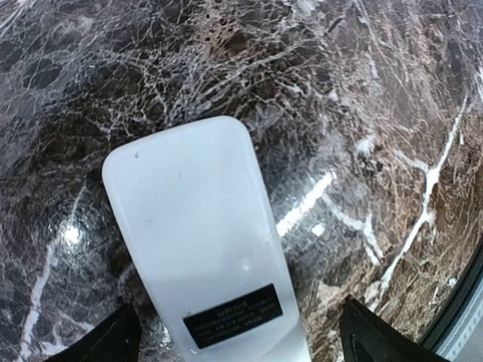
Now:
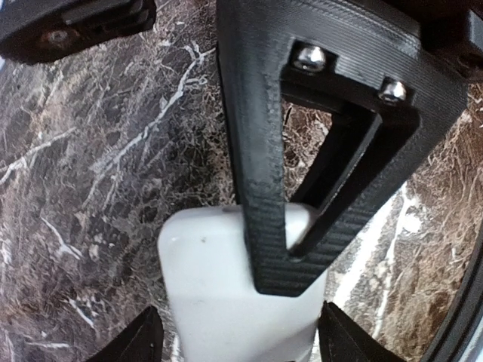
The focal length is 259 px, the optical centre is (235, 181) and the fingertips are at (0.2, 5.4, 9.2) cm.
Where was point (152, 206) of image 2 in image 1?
[55, 61]
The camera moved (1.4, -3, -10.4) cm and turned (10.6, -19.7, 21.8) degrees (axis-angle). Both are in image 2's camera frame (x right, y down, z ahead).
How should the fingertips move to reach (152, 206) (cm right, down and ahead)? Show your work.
Match in image 1: (55, 61)
Lens distortion: too large to triangulate
Estimated depth: about 21.5 cm
Right of the camera: about -7.2 cm
Down from the camera: about 2.1 cm
From the fingertips = (right, down, depth) - fingertips = (-7.2, 2.1, 21.5) - (0.2, 5.4, 9.2) = (-7.4, -3.3, 12.3) cm
Would the fingertips close on that exact spot? no
